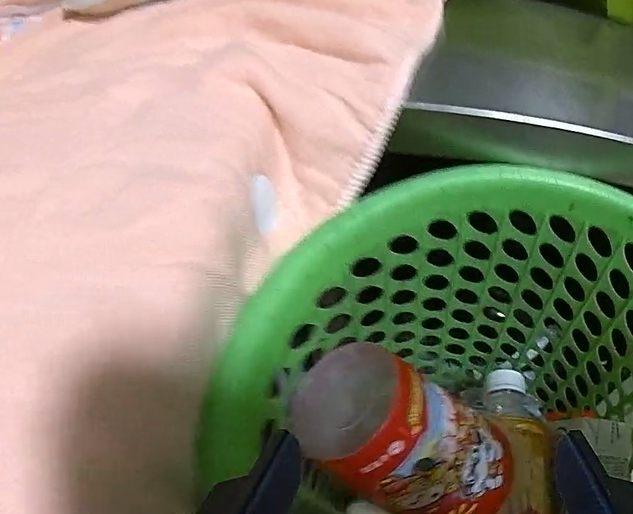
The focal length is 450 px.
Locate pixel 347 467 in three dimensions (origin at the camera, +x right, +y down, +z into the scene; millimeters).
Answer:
(9, 80, 161)

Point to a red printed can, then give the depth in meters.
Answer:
[416,456], 0.165 meters

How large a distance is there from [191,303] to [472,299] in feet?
0.626

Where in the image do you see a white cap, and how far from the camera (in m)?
(505, 381), 0.280 m

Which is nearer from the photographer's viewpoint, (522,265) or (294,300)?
(294,300)

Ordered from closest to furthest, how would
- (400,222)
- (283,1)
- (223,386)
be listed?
(223,386)
(400,222)
(283,1)

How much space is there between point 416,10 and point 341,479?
0.267 meters

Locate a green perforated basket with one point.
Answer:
[498,184]

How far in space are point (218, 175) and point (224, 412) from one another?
8.8cm

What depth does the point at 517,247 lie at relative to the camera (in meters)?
0.246

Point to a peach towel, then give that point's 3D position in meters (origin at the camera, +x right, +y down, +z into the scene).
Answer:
[129, 124], at (-0.093, -0.065, 0.202)

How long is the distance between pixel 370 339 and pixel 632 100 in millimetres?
219

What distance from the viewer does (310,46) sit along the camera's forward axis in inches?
9.24

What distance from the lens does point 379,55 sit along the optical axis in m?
0.220

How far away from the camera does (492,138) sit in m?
0.212

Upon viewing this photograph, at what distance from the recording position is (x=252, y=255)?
184mm

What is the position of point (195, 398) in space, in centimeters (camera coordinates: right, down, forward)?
(-4.1, 4.3, 13.9)

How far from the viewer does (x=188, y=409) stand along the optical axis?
0.134 metres

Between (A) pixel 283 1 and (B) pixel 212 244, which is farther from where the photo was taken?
(A) pixel 283 1

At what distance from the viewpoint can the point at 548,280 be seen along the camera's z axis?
0.839 ft

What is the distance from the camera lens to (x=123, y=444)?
0.360 feet
